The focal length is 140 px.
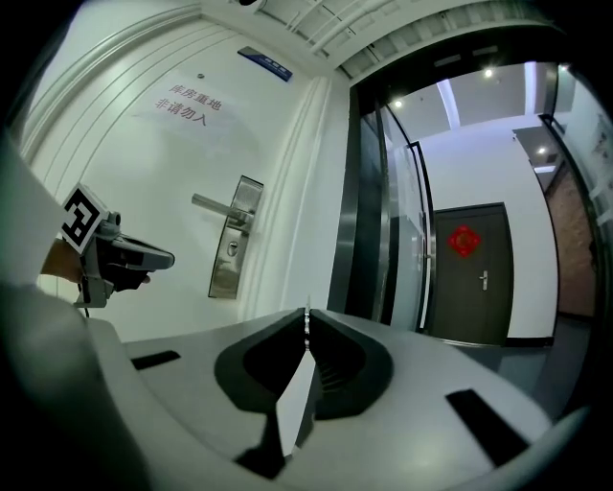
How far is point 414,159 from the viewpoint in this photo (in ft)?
3.52

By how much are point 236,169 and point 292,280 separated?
35.3cm

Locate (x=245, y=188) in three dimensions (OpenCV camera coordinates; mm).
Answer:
(-172, -146, 367)

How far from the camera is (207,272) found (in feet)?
0.99

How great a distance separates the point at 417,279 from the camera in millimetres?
768

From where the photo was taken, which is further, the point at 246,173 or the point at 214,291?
the point at 246,173

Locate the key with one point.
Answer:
(306, 324)

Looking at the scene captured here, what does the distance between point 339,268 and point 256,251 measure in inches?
11.20

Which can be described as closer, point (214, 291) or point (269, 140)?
point (214, 291)

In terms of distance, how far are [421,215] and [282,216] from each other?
1106mm

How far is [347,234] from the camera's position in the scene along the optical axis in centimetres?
51.1

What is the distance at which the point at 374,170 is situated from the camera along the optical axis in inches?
25.35

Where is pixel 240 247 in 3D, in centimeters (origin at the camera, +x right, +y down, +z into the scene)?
(-17.1, 1.7, 34.9)

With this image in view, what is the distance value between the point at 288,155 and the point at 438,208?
3129 millimetres

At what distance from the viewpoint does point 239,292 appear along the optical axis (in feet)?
1.12

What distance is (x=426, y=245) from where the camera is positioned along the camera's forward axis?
92.9cm

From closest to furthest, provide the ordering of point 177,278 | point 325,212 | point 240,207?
point 177,278 → point 240,207 → point 325,212

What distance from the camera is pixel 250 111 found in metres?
0.38
